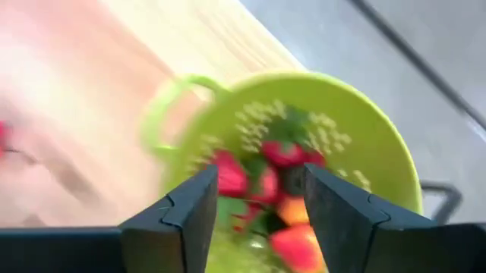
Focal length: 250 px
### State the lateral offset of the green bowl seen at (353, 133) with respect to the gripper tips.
2.6 in to the right

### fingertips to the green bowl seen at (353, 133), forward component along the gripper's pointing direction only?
2.6 in

